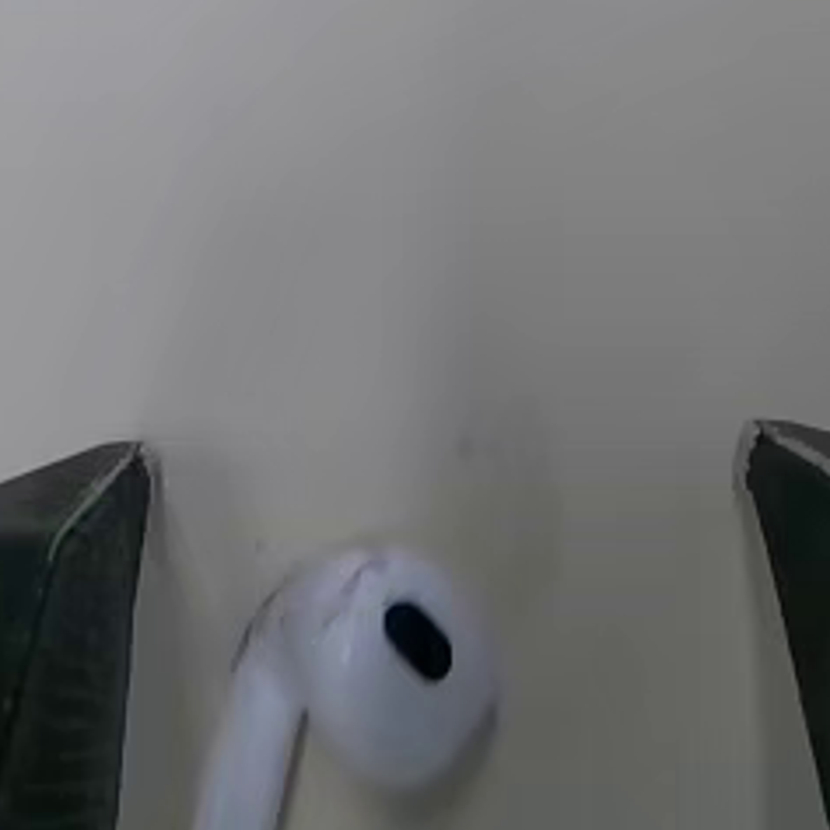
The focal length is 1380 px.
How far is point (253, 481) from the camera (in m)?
0.103
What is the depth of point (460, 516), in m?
0.102
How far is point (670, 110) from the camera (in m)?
0.103
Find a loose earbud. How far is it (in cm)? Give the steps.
Location: (351, 705)
Edge pixels: (199, 791), (470, 603)
Apparent size = √((470 - 199)² + (791 - 603)²) = 330 px
Actual size ≈ 2.4 cm
Distance = focal length × actual size / apparent size = 1380 × 2.4 / 330 = 10.0 cm
